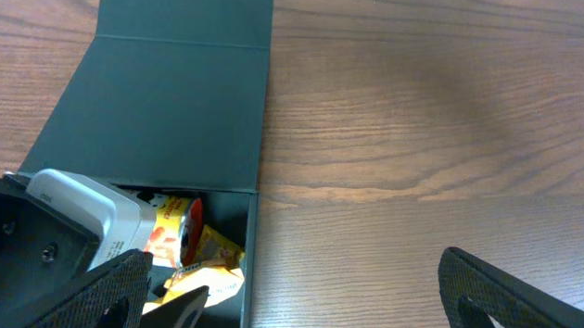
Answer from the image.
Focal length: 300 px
Operator: Let me know the depth of pixel (x=433, y=205).
a: 16.3 cm
b: 74.7 cm
c: 34.9 cm
d: 160.1 cm
Robot: c: 34.9 cm
Operator: Let me know the depth of pixel (x=400, y=215).
a: 34.6 cm
b: 20.5 cm
Robot: a: 34.6 cm
Operator: Let me know the depth of pixel (x=582, y=93).
a: 10.5 cm
b: 69.3 cm
c: 36.9 cm
d: 19.7 cm
Robot: c: 36.9 cm
Operator: Let me know the depth of pixel (x=404, y=19).
a: 19.7 cm
b: 10.7 cm
c: 5.8 cm
d: 36.4 cm
Robot: d: 36.4 cm
